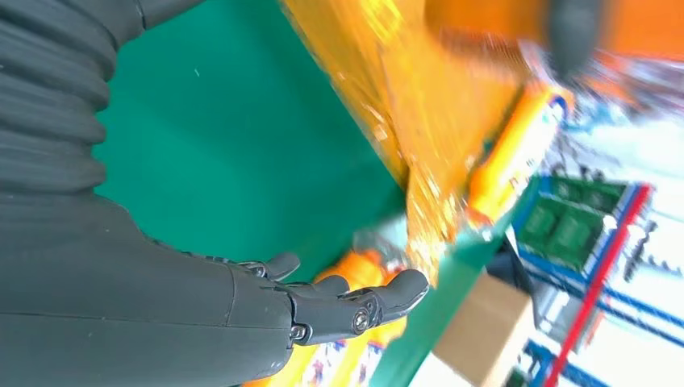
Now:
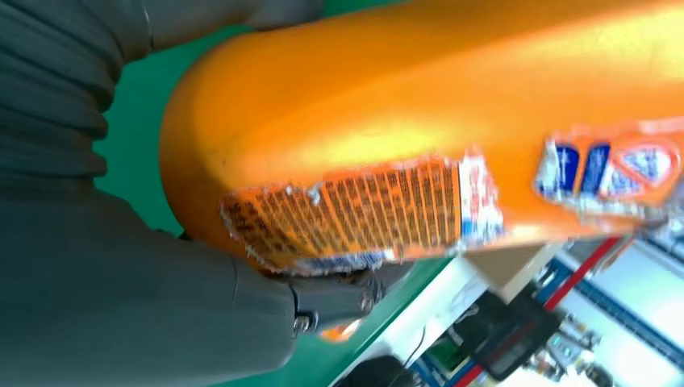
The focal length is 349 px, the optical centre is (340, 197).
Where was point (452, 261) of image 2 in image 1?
[425, 363]
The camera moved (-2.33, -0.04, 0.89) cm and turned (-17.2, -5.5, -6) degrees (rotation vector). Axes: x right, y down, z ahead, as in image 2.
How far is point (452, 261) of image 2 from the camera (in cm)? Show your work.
In image 1: (425, 363)
Lens distortion: small
With the camera's turn undone = (425, 363) rotated by (17.2, 5.5, 6) degrees = (440, 259)
Parallax in x = 440 - 452 = -12 px
Pixels from centre = 440 - 340 = 100 px
Depth = (focal length * move right - pixels from centre * move ahead) / parallax = (349 * (-2.33) - 100 * 0.89) / (-12) = (-813.17 - 89) / (-12) = -902.17 / (-12) = 75.2 cm
